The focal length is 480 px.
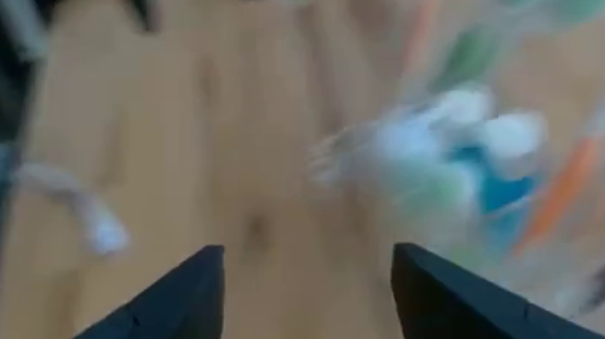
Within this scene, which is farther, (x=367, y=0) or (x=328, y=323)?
(x=367, y=0)

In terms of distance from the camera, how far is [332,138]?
36.1 cm

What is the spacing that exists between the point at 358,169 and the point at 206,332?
0.861 ft

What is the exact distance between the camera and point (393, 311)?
0.920ft

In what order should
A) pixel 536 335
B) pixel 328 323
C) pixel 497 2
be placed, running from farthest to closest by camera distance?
pixel 328 323 → pixel 497 2 → pixel 536 335

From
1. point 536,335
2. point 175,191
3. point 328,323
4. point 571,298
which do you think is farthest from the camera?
point 175,191

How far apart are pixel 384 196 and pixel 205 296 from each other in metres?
0.25

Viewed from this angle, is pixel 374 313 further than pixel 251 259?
No

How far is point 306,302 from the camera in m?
0.30

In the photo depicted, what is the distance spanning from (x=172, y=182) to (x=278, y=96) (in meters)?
0.11

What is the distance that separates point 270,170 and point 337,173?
0.174 feet

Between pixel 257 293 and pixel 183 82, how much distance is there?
9.09 inches

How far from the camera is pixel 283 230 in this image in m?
0.33

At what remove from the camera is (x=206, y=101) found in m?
0.43

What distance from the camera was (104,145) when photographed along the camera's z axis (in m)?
0.44

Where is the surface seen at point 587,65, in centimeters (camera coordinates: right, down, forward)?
(18.5, -6.7, 32.3)

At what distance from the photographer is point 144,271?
35.2 cm

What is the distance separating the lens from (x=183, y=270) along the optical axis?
89 millimetres

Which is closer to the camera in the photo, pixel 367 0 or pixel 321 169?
pixel 321 169

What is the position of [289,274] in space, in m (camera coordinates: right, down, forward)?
(-0.009, 0.069, 0.313)

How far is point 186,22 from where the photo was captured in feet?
1.64

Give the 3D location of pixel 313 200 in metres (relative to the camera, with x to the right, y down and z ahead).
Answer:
(0.007, 0.022, 0.338)

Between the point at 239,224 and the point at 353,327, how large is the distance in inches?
4.44
